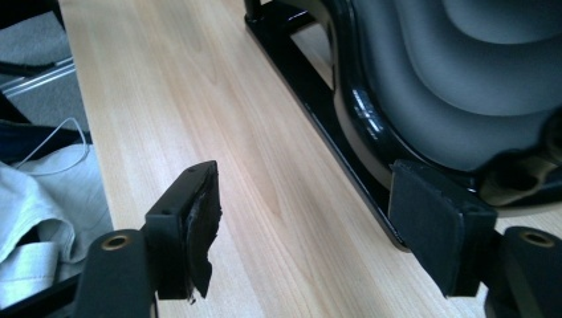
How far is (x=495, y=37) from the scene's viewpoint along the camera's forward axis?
12.3 cm

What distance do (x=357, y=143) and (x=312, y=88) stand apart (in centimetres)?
13.6

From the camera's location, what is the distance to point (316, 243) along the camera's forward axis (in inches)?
8.10

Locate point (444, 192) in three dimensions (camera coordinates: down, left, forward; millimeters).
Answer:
(9, -42, 74)

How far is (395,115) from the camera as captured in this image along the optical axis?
4.93 inches

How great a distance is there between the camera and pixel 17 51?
4.121 feet

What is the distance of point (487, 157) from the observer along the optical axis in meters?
0.11

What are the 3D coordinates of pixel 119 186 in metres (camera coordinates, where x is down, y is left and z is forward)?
(0.023, 0.135, 0.241)

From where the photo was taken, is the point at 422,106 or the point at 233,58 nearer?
the point at 422,106

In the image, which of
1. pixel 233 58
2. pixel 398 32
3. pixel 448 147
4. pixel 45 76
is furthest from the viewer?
pixel 45 76

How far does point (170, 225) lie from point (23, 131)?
0.38 m

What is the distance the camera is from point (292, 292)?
0.19 meters

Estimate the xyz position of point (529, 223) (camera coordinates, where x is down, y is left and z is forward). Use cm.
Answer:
(4.4, -17.1, 19.6)

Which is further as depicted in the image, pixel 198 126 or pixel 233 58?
pixel 233 58

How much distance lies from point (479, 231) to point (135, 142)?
26.2cm

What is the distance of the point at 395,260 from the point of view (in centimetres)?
19.5

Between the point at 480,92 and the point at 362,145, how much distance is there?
2.12 inches

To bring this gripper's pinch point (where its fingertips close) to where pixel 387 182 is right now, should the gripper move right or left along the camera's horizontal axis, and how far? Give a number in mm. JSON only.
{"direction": "right", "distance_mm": 38}

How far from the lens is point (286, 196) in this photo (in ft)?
0.73

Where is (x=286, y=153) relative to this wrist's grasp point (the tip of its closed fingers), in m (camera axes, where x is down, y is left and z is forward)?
(-0.011, 0.004, 0.125)

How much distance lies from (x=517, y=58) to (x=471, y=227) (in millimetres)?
94

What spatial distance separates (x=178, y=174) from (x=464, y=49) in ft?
0.69

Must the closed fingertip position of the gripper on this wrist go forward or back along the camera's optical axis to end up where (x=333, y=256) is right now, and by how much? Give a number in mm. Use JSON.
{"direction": "forward", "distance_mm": 88}

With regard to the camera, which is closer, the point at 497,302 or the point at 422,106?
the point at 497,302

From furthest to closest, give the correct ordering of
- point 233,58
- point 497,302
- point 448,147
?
1. point 233,58
2. point 448,147
3. point 497,302

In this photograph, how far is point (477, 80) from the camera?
122 millimetres

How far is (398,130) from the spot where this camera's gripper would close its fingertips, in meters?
0.05
